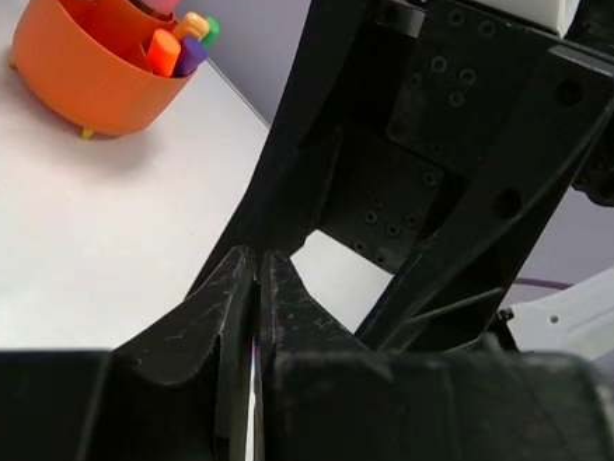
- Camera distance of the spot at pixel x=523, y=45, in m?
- 0.156 meters.
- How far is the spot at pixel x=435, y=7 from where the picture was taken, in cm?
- 16.4 centimeters.
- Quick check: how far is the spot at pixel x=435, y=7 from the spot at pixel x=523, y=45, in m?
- 0.029 meters.
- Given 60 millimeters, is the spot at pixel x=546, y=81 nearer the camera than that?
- No.
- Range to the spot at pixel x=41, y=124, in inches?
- 17.7 inches.
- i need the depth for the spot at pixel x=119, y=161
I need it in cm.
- 49.2 centimeters.
